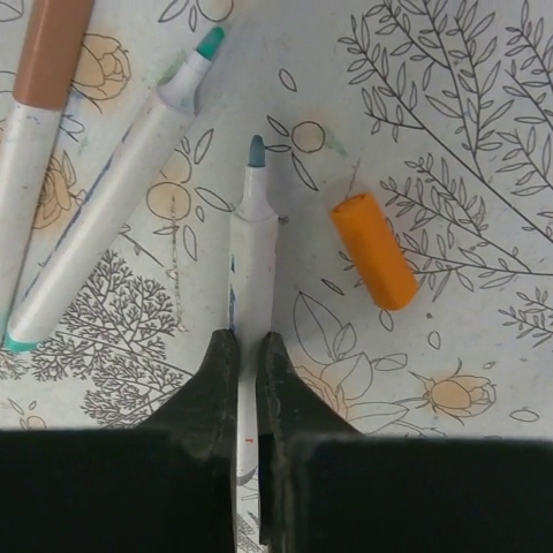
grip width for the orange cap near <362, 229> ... 12 mm
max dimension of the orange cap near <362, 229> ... 32 mm
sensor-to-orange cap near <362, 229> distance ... 128 mm
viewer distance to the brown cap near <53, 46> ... 119 mm
